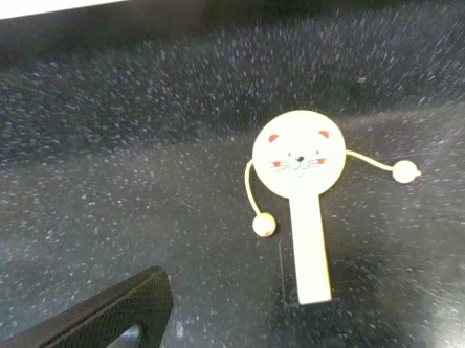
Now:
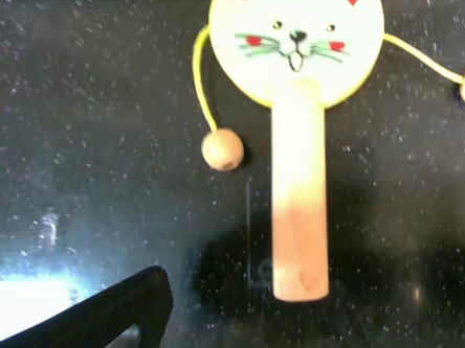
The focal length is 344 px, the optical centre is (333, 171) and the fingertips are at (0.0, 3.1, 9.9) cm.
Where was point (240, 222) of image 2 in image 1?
[276, 267]
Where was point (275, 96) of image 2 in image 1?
[291, 192]
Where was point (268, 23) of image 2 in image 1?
[284, 154]
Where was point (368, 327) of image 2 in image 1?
[361, 326]
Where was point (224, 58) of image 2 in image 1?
[262, 175]
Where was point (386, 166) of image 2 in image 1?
[359, 223]
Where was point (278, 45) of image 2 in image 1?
[290, 164]
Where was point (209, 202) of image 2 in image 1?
[258, 257]
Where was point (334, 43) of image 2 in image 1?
[319, 159]
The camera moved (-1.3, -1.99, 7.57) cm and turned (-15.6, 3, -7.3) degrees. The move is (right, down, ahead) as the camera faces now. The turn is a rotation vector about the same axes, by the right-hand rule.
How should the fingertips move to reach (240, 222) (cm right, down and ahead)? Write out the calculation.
Same point in image 1: (276, 267)
Lens distortion: small
Without the rotation = (276, 267) rotated by (15.6, -3, 7.3) degrees = (254, 163)
Shift in y = 163 - 222 = -59 px
Pixels from centre = 163 - 171 = -8 px
Depth = (focal length · move down - pixels from centre · move ahead) / shift = (344 · (-1.99) - (-8) · 7.57) / (-59) = (-684.56 - (-60.56)) / (-59) = -624 / (-59) = 10.6 cm
Right of the camera = (x - centre x) · depth / focal length = (240 - 333) · 10.6 / 344 = -2.9 cm
Down from the camera = (y - centre y) · depth / focal length = (222 - 171) · 10.6 / 344 = 1.6 cm
From the fingertips = (right, down, depth) - fingertips = (-2.9, 1.6, 10.6) - (0.0, 3.1, 9.9) = (-2.9, -1.5, 0.7) cm
Would the fingertips close on that exact spot? maybe
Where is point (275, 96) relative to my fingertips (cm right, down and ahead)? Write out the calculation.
Same point in image 1: (291, 192)
Lens distortion: small
Without the rotation = (291, 192) rotated by (15.6, -3, 7.3) degrees = (275, 90)
Shift in y = 90 - 96 = -6 px, too small to triangulate
Estimated depth ≈ 9.6 cm
Right of the camera = (x - centre x) · depth / focal length = (275 - 333) · 9.6 / 344 = -1.6 cm
Down from the camera = (y - centre y) · depth / focal length = (96 - 171) · 9.6 / 344 = -2.1 cm
From the fingertips = (right, down, depth) - fingertips = (-1.6, -2.1, 9.6) - (0.0, 3.1, 9.9) = (-1.6, -5.2, -0.3) cm
Would the fingertips close on that exact spot? no
